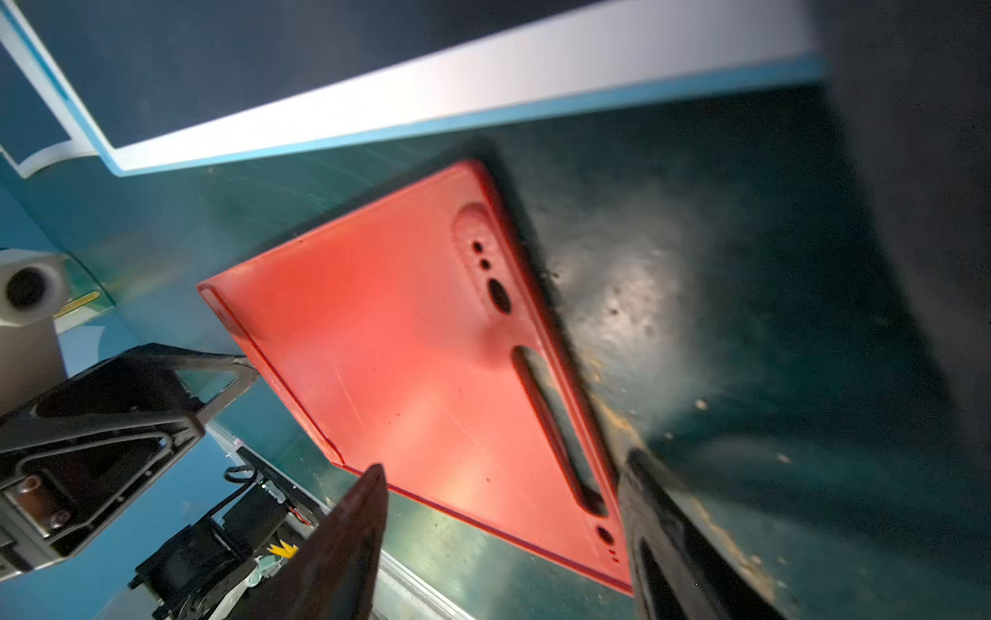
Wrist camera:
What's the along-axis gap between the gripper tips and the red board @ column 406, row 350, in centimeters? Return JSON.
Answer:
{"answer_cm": 3.2}
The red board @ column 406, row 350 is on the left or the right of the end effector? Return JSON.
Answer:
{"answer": "left"}
